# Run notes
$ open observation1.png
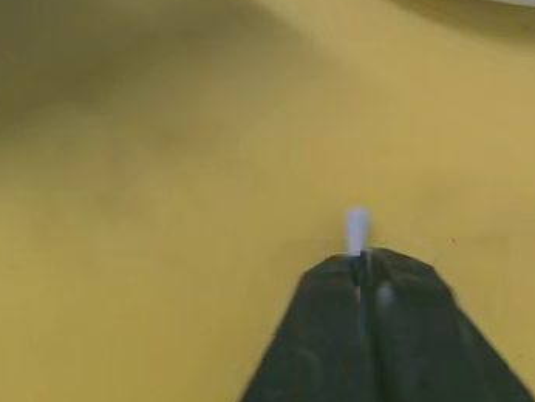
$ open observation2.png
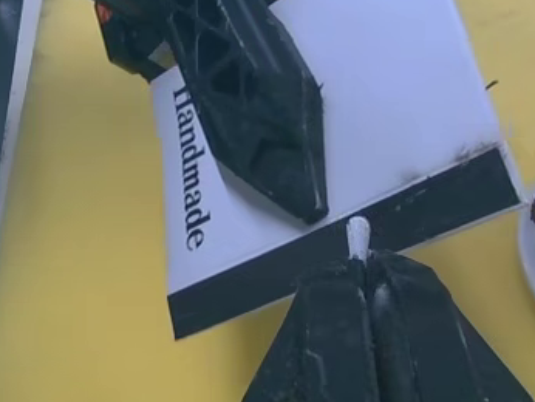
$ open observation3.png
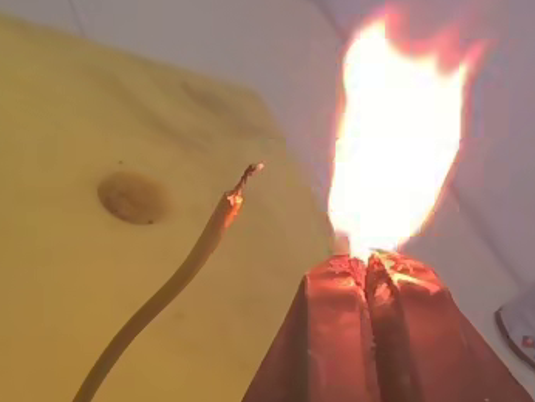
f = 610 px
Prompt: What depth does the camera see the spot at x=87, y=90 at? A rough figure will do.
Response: 378 mm

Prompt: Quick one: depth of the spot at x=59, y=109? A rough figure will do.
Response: 351 mm

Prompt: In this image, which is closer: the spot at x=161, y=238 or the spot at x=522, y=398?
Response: The spot at x=522, y=398

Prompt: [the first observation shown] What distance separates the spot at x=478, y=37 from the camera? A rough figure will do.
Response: 154 mm

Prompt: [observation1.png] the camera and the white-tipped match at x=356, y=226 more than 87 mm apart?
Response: Yep

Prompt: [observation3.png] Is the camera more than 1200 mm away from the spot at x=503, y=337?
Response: Nope

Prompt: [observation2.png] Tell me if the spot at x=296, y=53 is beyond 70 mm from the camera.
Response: Yep

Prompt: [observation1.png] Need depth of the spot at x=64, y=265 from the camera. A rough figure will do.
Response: 113 mm

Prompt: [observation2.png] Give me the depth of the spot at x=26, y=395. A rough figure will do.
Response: 189 mm

